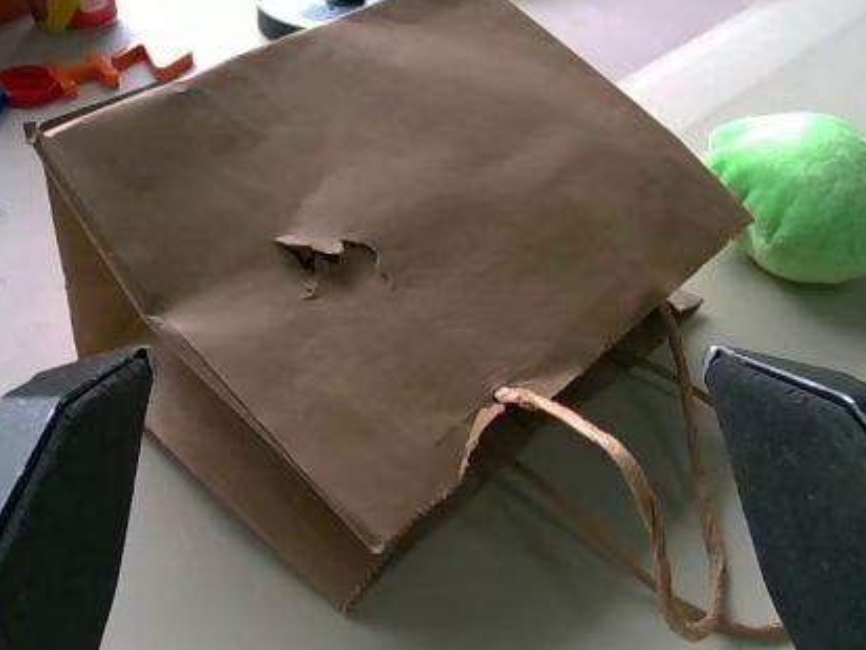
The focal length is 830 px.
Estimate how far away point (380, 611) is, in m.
0.231
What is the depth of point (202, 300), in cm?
22.5
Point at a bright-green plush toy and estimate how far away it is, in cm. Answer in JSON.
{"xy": [829, 196], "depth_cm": 30.7}
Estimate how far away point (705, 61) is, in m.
0.497
